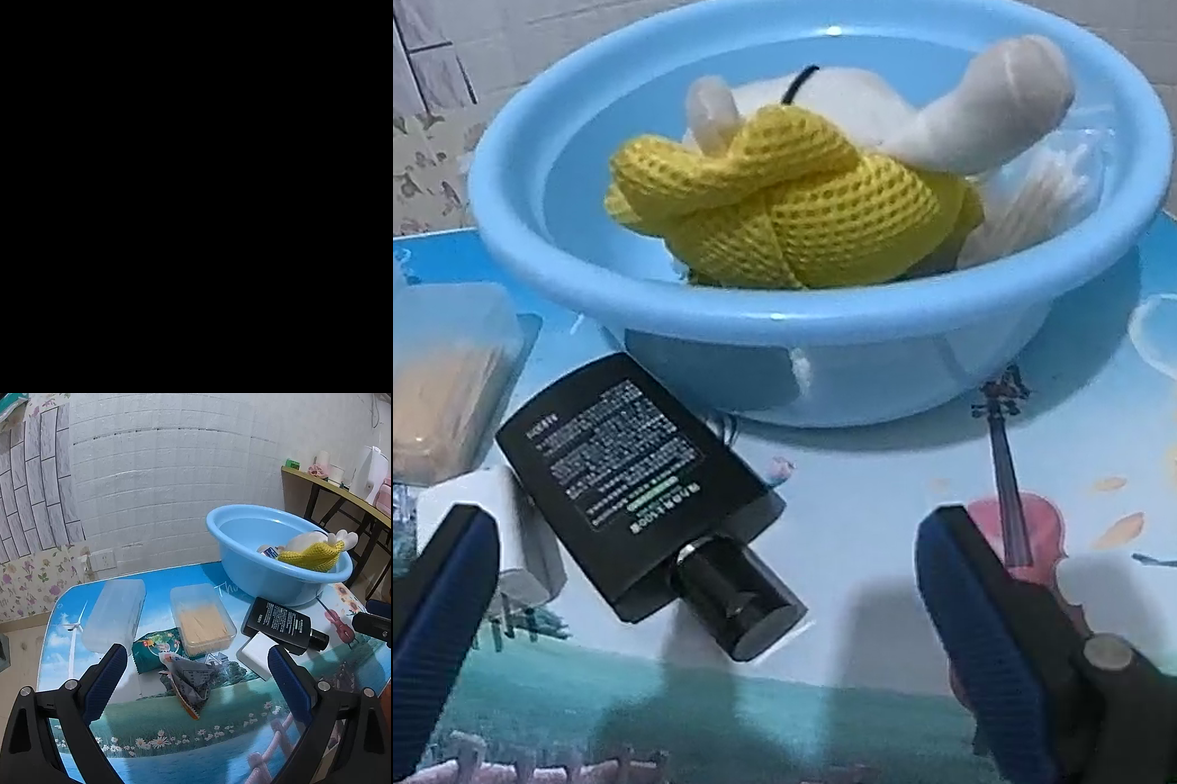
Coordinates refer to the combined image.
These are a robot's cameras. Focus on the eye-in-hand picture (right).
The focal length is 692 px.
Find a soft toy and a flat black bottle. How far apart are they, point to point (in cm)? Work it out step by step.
Soft toy: at (829, 200), depth ≈ 15.0 cm
Flat black bottle: at (644, 482), depth ≈ 21.0 cm
Offset in the image plane ≈ 8.9 cm
Depth offset = 21.0 − 15.0 = 6.0 cm
Total distance = √(offset in the image plane² + depth offset²) = √(8.9² + 6.0²) = 10.7 cm
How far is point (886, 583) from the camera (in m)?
0.19
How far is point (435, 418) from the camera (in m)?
0.26
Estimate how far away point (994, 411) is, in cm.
23.1
